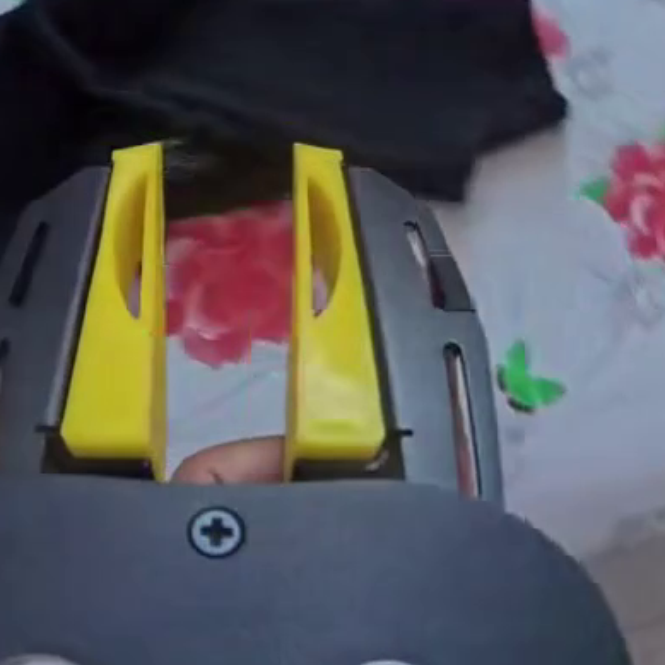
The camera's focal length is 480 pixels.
Depth-wise, the spot at <108, 358> or the spot at <394, 24>: which comes first?
the spot at <108, 358>
Less than 10 centimetres from the camera: is that where the spot at <619, 111> is?
no
How far is the black shorts at <231, 45> from me, looking through this camera? (Unit: centimetres) No need to be exact. Don't use digits.
twenty-three centimetres
